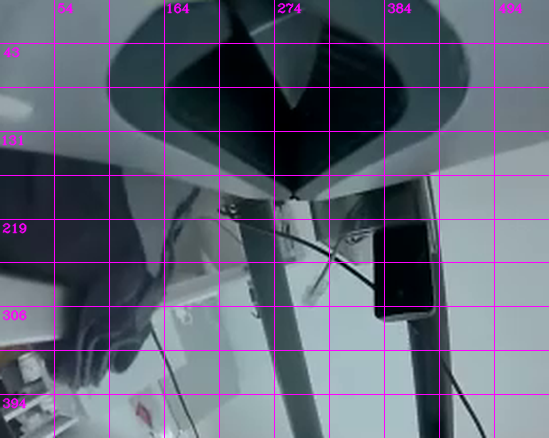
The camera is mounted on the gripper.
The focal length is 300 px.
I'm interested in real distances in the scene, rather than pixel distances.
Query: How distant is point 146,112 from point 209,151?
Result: roughly 2.0 cm
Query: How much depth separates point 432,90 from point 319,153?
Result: It's 4.0 cm deeper.
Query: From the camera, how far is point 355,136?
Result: Approximately 8.3 cm.
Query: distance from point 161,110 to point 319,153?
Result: The distance is about 4.8 cm.
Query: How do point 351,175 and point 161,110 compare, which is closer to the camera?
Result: Looks like point 161,110.
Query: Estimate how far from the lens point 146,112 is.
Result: It's 6.9 cm away.
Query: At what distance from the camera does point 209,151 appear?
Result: Maybe 8.5 cm.
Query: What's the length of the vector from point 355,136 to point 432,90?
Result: I get 2.6 cm.
